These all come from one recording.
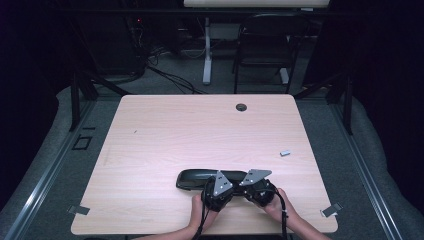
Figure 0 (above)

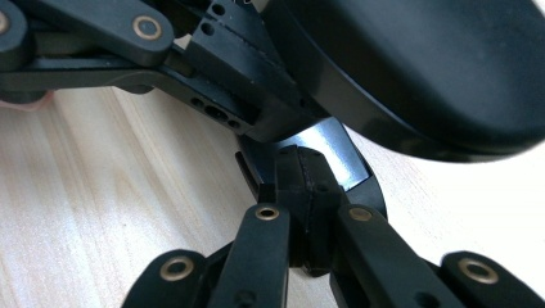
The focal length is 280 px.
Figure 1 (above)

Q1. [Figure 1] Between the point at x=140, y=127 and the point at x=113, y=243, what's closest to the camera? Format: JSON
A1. {"value": "point at x=113, y=243"}

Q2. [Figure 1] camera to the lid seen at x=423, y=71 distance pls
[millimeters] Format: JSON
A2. {"value_mm": 51}

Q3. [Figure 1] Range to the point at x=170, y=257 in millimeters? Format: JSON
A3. {"value_mm": 60}

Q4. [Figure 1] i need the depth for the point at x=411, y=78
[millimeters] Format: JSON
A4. {"value_mm": 50}

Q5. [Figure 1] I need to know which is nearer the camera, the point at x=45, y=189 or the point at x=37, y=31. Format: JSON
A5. {"value": "point at x=37, y=31"}

